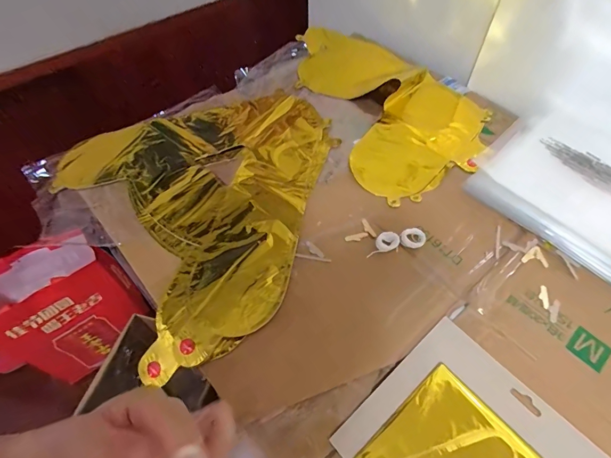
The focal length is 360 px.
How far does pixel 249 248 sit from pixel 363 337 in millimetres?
161

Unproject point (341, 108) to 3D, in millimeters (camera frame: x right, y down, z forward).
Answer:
(58, -193, 577)

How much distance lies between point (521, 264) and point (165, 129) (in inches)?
20.02

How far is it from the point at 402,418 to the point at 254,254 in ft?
0.726

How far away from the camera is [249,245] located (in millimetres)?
422

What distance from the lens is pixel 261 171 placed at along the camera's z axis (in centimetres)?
49.1

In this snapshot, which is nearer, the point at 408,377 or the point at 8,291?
the point at 408,377

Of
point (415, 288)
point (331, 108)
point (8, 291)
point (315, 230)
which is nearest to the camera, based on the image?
point (415, 288)

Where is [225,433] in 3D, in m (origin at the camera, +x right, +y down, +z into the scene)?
(-0.053, 0.135, 0.238)

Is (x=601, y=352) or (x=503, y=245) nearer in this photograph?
(x=601, y=352)

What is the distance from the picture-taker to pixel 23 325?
2.687 ft

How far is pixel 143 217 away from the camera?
451mm

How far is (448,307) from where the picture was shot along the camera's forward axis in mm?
379

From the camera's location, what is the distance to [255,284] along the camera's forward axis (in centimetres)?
38.9

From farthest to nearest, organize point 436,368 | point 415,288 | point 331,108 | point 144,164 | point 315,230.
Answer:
point 331,108, point 144,164, point 315,230, point 415,288, point 436,368

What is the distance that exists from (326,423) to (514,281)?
0.824 feet

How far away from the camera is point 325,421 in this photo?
322 millimetres

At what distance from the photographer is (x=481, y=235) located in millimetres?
431

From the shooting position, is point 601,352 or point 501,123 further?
point 501,123

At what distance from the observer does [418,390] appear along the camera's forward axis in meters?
0.327

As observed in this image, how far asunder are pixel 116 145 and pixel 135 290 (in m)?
0.561

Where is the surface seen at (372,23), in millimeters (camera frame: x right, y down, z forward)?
(200, -618, 1084)

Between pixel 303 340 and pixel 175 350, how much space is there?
4.97 inches
